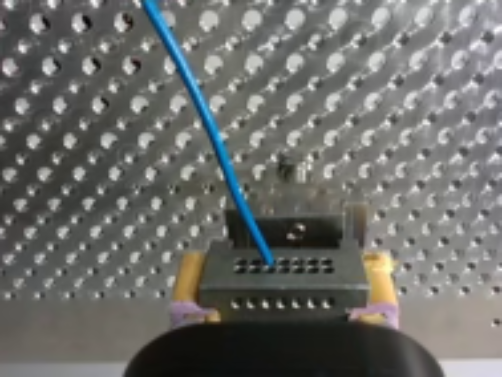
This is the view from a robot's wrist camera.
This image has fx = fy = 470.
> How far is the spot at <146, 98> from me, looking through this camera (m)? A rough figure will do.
0.24 metres
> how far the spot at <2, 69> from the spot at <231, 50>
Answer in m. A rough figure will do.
0.11 metres
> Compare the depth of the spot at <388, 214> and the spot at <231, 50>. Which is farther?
the spot at <388, 214>
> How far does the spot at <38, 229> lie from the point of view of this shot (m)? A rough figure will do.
0.29 metres
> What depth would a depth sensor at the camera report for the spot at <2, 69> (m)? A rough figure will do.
0.24 metres
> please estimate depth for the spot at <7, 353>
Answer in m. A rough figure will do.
0.35 metres
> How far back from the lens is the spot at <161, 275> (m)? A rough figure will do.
0.30 metres
